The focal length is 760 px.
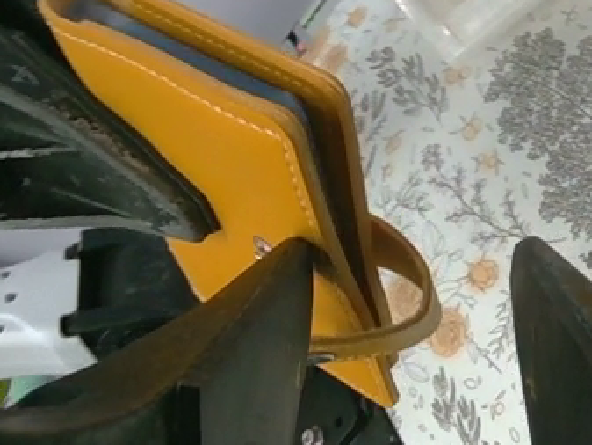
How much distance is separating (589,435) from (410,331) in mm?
78

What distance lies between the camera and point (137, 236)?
0.458 metres

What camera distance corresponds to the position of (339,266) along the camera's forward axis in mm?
146

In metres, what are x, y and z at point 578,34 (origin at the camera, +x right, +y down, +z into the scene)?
(0.161, -0.107, 0.408)

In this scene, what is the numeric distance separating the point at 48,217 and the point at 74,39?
2.84 inches

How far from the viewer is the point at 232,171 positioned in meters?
0.152

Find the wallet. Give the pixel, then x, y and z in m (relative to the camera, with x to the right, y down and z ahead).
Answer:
(234, 167), at (-0.011, -0.011, 0.149)

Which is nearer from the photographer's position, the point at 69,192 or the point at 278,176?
the point at 278,176

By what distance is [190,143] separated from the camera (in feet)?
0.516

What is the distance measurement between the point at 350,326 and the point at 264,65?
0.186 ft

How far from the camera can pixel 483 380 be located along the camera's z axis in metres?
0.401

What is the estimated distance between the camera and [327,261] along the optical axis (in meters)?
0.145

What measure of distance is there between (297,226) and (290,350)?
30mm

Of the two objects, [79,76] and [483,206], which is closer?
[79,76]

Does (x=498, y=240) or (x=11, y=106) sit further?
(x=498, y=240)

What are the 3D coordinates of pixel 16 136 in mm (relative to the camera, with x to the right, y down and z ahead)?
(-69, -22, 202)

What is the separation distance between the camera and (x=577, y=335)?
89 mm

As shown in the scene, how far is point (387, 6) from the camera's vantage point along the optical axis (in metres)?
0.561
